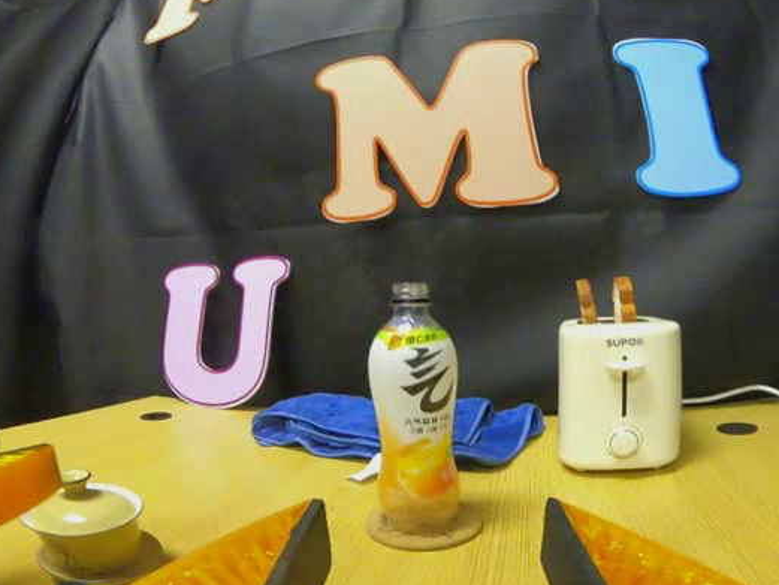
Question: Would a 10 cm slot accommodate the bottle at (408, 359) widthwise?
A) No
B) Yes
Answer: B)

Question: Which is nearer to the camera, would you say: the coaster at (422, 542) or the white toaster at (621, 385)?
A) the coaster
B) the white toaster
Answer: A)

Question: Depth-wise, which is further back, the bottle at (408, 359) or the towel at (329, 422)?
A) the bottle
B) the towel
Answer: B)

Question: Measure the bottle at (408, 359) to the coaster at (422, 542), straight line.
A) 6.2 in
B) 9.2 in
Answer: A)

